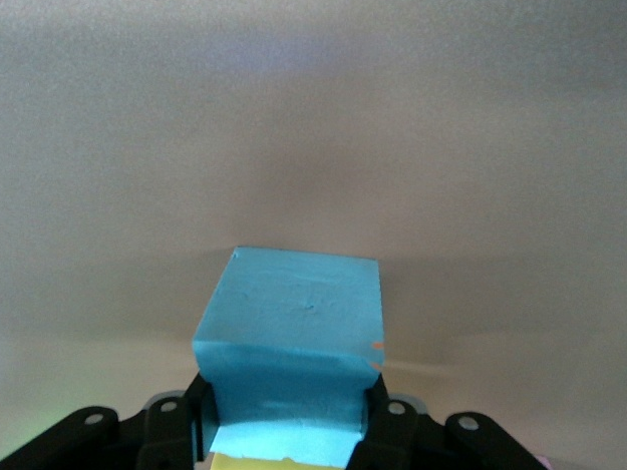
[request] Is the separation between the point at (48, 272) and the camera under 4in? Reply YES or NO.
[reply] NO
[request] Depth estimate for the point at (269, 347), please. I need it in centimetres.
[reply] 12.0cm
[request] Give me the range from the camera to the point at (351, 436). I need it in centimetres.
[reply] 13.6cm
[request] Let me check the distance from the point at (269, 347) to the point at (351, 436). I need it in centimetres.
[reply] 4.8cm
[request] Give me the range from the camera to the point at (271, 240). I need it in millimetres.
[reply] 166mm
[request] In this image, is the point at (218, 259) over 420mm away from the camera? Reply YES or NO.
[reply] NO
